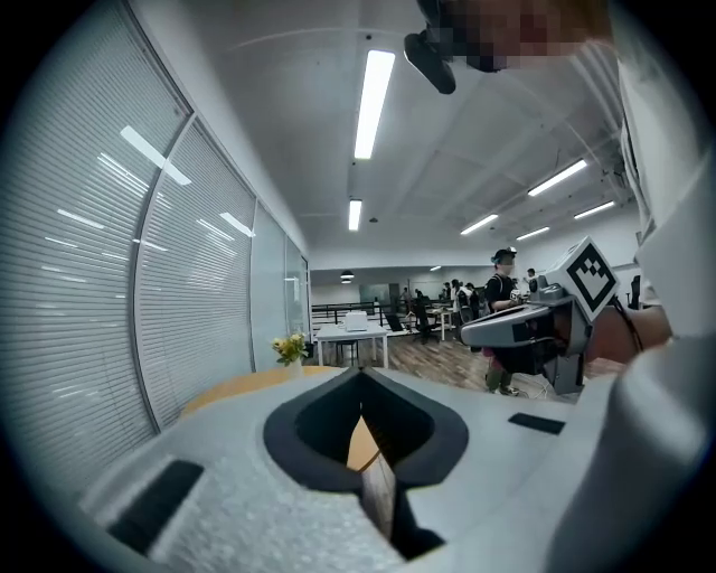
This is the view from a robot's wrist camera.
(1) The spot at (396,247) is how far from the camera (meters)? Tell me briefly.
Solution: It's about 4.83m away.
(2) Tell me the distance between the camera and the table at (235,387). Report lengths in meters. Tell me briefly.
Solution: Depth: 0.78m.
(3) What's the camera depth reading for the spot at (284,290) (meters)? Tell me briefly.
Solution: 2.57m.
